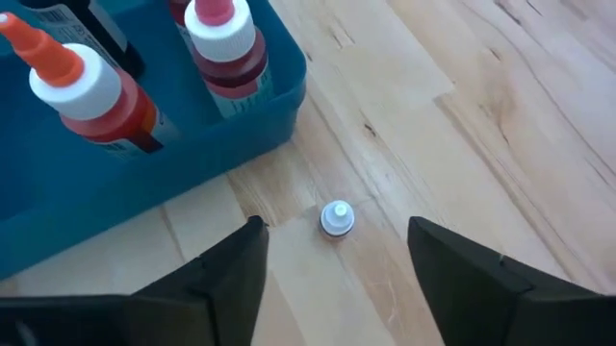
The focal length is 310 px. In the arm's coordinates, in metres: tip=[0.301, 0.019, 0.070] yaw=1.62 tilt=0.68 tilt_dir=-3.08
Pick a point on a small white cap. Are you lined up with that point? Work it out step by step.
Small white cap: at (336, 218)
Going straight down, the gripper lands at: (328, 250)
Error right in the picture: about 0.003 m
Error up in the picture: about 0.013 m
Picture right, in the arm's axes = (cos(yaw), sin(yaw)) = (cos(1.62), sin(1.62)) = (-0.049, 0.999)
Picture up, in the arm's axes = (-sin(yaw), cos(yaw)) = (-0.999, -0.049)
Move = error right * picture right + error up * picture up = 0.003 * (-0.049, 0.999) + 0.013 * (-0.999, -0.049) = (-0.013, 0.002) m
Goal = tip + move = (0.301, 0.019) + (-0.013, 0.002) = (0.288, 0.021) m
Length of the move = sqrt((-0.013)^2 + 0.002^2) = 0.013 m
Lined up (within 0.02 m)? 0.013 < 0.02, so yes
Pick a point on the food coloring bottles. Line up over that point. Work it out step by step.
Food coloring bottles: at (97, 91)
Going straight down, the gripper lands at: (328, 250)
Error right in the picture: about -0.092 m
Error up in the picture: about 0.051 m
Picture right, in the arm's axes = (cos(yaw), sin(yaw)) = (cos(1.62), sin(1.62)) = (-0.049, 0.999)
Picture up, in the arm's axes = (-sin(yaw), cos(yaw)) = (-0.999, -0.049)
Move = error right * picture right + error up * picture up = -0.092 * (-0.049, 0.999) + 0.051 * (-0.999, -0.049) = (-0.046, -0.094) m
Goal = tip + move = (0.301, 0.019) + (-0.046, -0.094) = (0.255, -0.075) m
Length of the move = sqrt((-0.046)^2 + (-0.094)^2) = 0.105 m
Already lined up (within 0.02 m)? 0.105 >= 0.02, so no
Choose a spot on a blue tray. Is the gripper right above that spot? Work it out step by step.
Blue tray: at (145, 183)
Going straight down, the gripper lands at: (328, 250)
Error right in the picture: about -0.094 m
Error up in the picture: about 0.029 m
Picture right, in the arm's axes = (cos(yaw), sin(yaw)) = (cos(1.62), sin(1.62)) = (-0.049, 0.999)
Picture up, in the arm's axes = (-sin(yaw), cos(yaw)) = (-0.999, -0.049)
Move = error right * picture right + error up * picture up = -0.094 * (-0.049, 0.999) + 0.029 * (-0.999, -0.049) = (-0.024, -0.095) m
Goal = tip + move = (0.301, 0.019) + (-0.024, -0.095) = (0.277, -0.076) m
Length of the move = sqrt((-0.024)^2 + (-0.095)^2) = 0.098 m
Lined up (within 0.02 m)? 0.098 >= 0.02, so no
